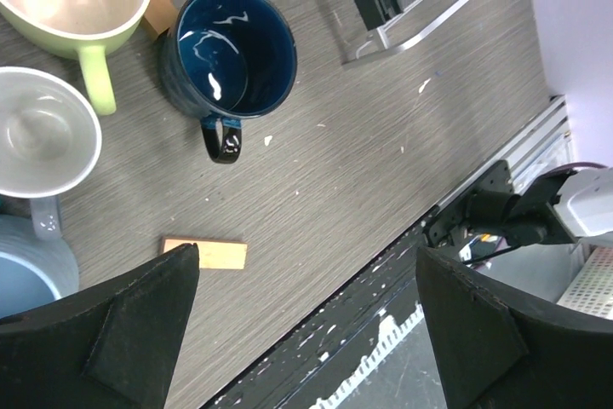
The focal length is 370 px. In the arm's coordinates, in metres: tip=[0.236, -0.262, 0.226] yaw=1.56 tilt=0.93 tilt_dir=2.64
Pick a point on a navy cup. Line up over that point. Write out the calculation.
Navy cup: at (228, 53)
Spot straight below the gripper: (181, 209)
Offset right in the picture ≈ 0.041 m
Offset up in the picture ≈ 0.137 m
Picture right, in the arm's axes = (cos(yaw), sin(yaw)) = (cos(1.56), sin(1.56)) = (0.011, 1.000)
Picture up, in the arm's axes = (-sin(yaw), cos(yaw)) = (-1.000, 0.011)
Move = offset right · picture right + offset up · picture up = 0.041 · (0.011, 1.000) + 0.137 · (-1.000, 0.011) = (-0.137, 0.043) m
Target = tip + move = (0.236, -0.262) + (-0.137, 0.043) = (0.099, -0.219) m
Distance to move = √((-0.137)² + 0.043²) = 0.144 m
Already lined up (within 0.02 m)? 0.144 ≥ 0.02, so no
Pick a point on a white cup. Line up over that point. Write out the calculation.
White cup: at (25, 123)
Spot straight below the gripper: (181, 209)
Offset right in the picture ≈ -0.107 m
Offset up in the picture ≈ 0.067 m
Picture right, in the arm's axes = (cos(yaw), sin(yaw)) = (cos(1.56), sin(1.56)) = (0.011, 1.000)
Picture up, in the arm's axes = (-sin(yaw), cos(yaw)) = (-1.000, 0.011)
Move = offset right · picture right + offset up · picture up = -0.107 · (0.011, 1.000) + 0.067 · (-1.000, 0.011) = (-0.068, -0.106) m
Target = tip + move = (0.236, -0.262) + (-0.068, -0.106) = (0.168, -0.368) m
Distance to move = √((-0.068)² + (-0.106)²) = 0.126 m
Already lined up (within 0.02 m)? 0.126 ≥ 0.02, so no
